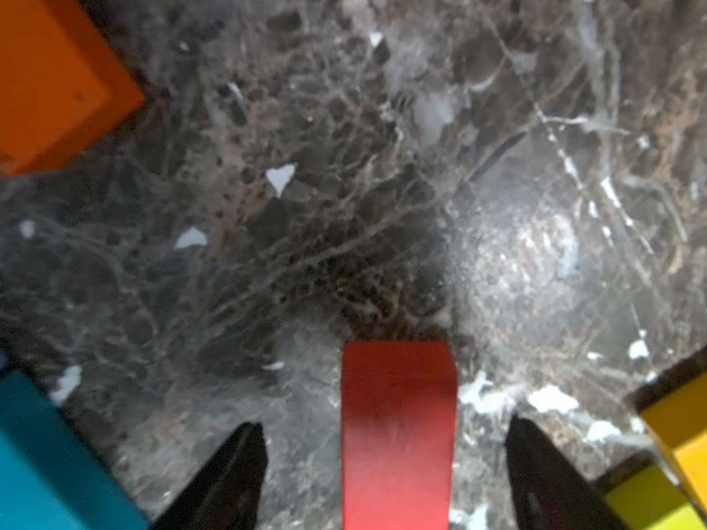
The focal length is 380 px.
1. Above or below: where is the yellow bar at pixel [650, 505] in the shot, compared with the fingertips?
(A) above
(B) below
B
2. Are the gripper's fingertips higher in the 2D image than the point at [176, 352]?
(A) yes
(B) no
B
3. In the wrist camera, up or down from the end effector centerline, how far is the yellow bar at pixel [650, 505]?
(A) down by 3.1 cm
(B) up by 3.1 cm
A
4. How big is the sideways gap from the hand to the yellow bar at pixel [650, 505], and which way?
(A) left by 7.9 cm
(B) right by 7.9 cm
B
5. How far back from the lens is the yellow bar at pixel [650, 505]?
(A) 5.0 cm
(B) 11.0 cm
B
